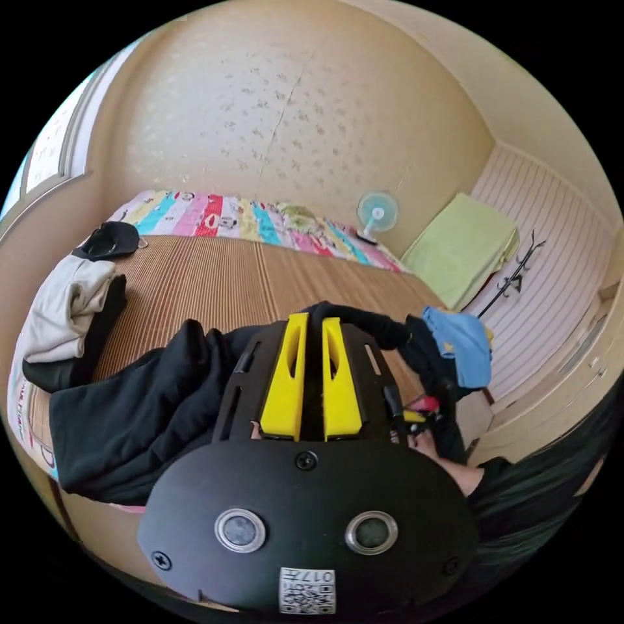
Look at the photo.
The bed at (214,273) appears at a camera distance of six hundred millimetres.
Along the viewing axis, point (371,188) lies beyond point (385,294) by five hundred ninety-six millimetres.
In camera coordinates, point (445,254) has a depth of one thousand nine hundred thirty-four millimetres.
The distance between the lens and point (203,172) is one thousand fifty-nine millimetres.
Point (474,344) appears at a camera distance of five hundred eighty-five millimetres.
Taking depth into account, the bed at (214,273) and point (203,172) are one thousand two hundred eighty-nine millimetres apart.
